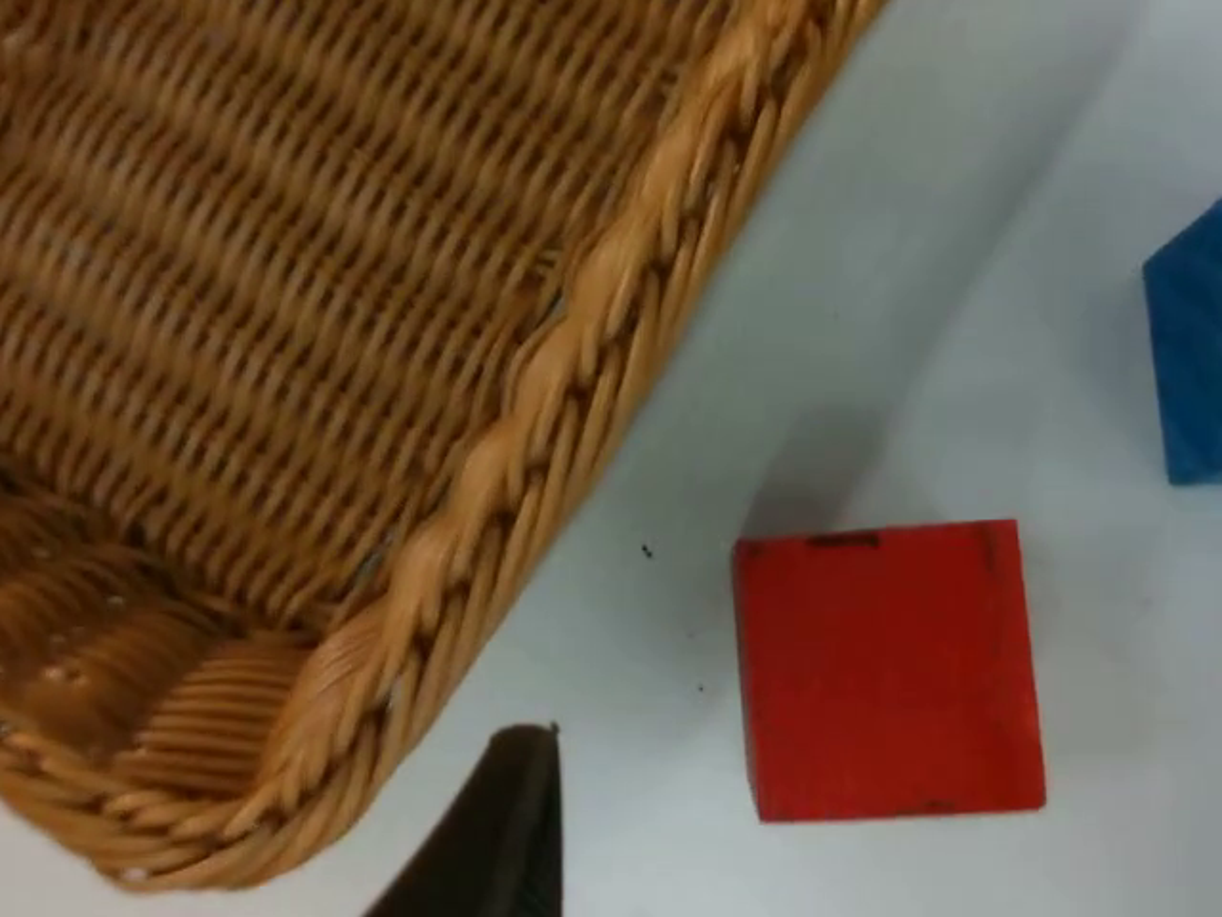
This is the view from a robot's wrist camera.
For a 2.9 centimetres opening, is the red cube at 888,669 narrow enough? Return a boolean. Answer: False
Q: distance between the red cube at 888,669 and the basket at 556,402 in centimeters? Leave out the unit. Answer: 7.2
